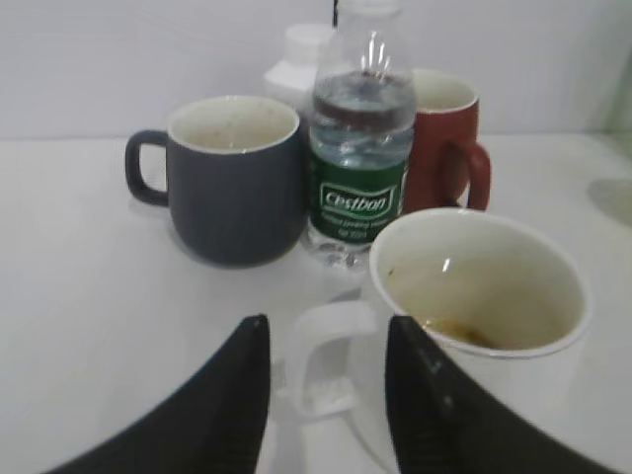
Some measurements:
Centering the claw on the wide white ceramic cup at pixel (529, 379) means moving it 6.9 cm right and 3.5 cm down.
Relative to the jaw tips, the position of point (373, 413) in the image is lower.
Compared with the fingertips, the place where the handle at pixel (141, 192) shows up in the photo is higher.
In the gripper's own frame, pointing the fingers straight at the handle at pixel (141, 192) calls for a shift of 12.1 cm left and 2.7 cm down.
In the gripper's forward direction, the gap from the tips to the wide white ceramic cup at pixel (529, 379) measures 3.2 cm.
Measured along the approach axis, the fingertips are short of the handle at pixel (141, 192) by 21.1 cm.
